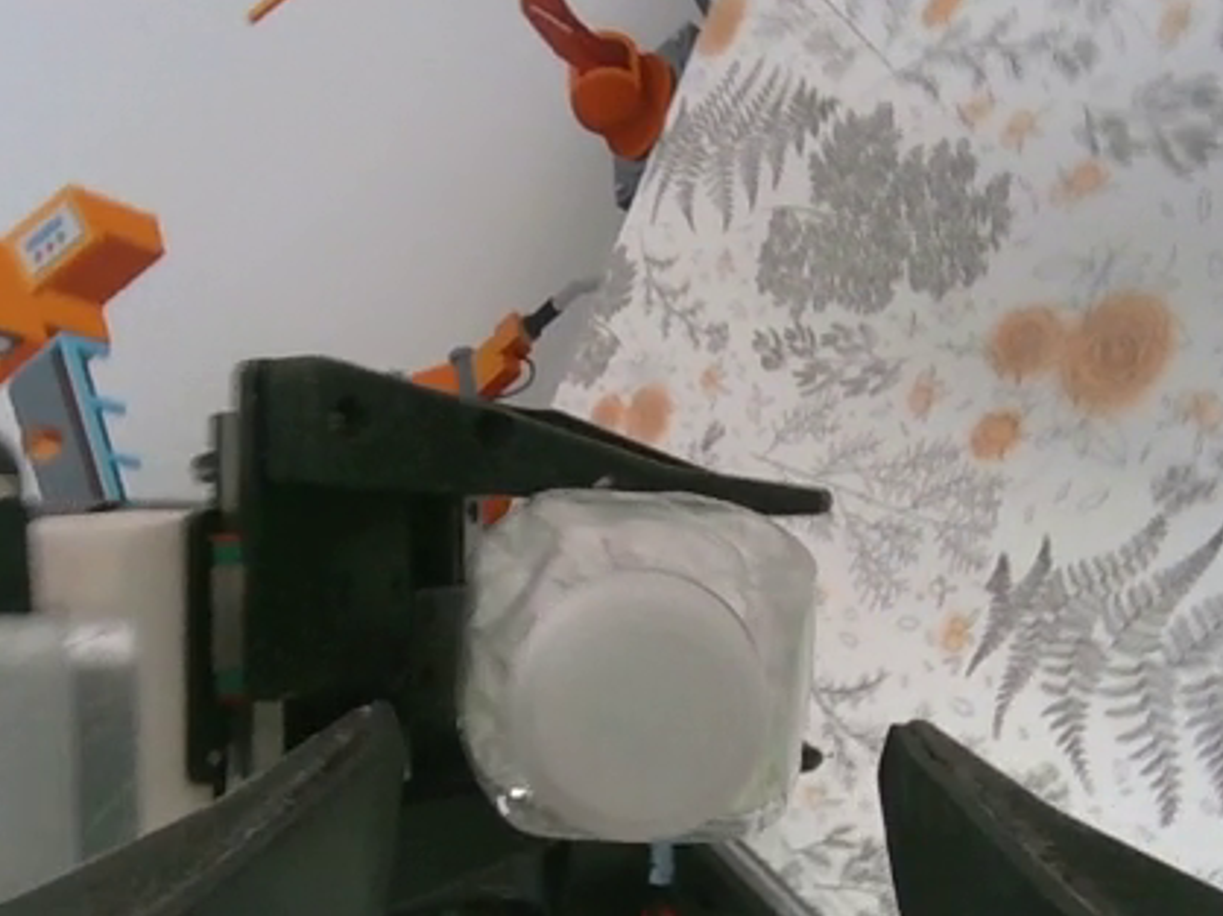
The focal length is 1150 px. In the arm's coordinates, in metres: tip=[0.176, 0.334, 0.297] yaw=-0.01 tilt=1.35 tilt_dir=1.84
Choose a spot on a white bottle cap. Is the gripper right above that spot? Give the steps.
White bottle cap: at (636, 709)
Going straight down, the gripper lands at: (638, 737)
Offset right in the image ≈ 0.011 m
Offset up in the image ≈ 0.000 m
Image right, in the arm's axes = (cos(yaw), sin(yaw)) = (cos(-0.01), sin(-0.01)) = (1.000, -0.010)
Image up, in the arm's axes = (-sin(yaw), cos(yaw)) = (0.010, 1.000)
Move = offset right × image right + offset up × image up = 0.011 × (1.000, -0.010) + 0.000 × (0.010, 1.000) = (0.011, 0.000) m
Goal = tip + move = (0.176, 0.334) + (0.011, 0.000) = (0.187, 0.334) m
Distance to move = √(0.011² + 0.000²) = 0.011 m
Lined up (within 0.02 m)? 0.011 < 0.02, so yes
